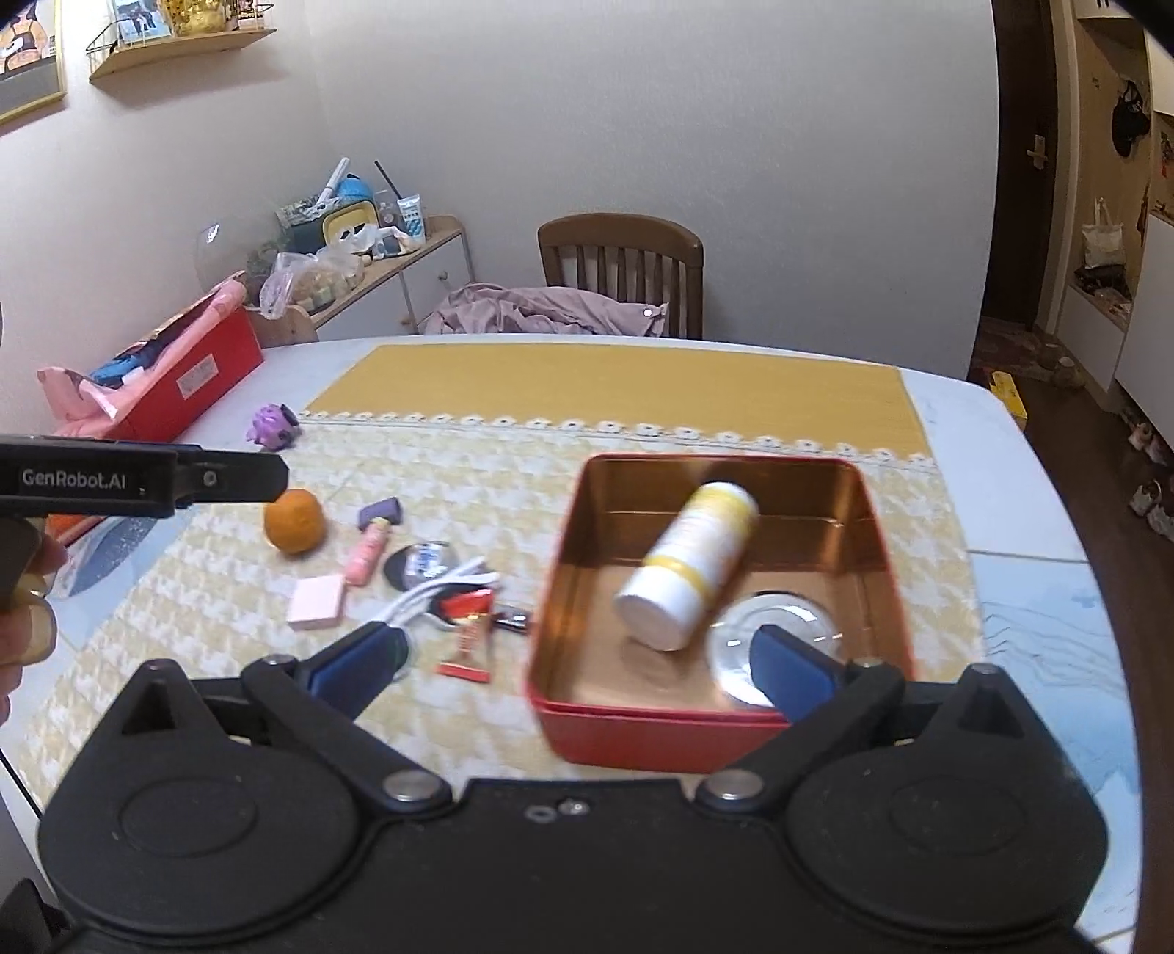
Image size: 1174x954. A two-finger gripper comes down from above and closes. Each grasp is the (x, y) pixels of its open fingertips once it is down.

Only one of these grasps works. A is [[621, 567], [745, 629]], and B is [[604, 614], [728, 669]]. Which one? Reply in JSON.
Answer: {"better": "A", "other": "off_balance"}

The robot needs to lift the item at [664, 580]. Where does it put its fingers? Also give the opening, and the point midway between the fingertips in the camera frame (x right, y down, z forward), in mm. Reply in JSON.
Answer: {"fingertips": [[621, 565], [765, 587]], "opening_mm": 89, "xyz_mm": [70, 45, 321]}

